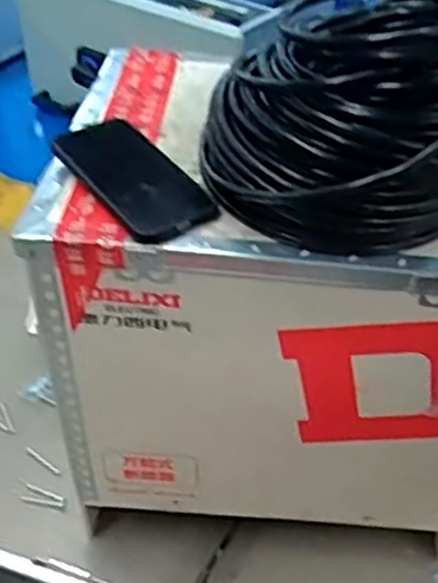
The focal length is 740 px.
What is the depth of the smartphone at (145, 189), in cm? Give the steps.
Opposite edges: (85, 127), (185, 234)
True span parallel to the image plane ≈ 12.8 cm
Span in the image = √((185 − 85)² + (234 − 127)²) = 146 px
Depth = focal length × true span / span in the image = 740 × 12.8 / 146 = 64.9 cm
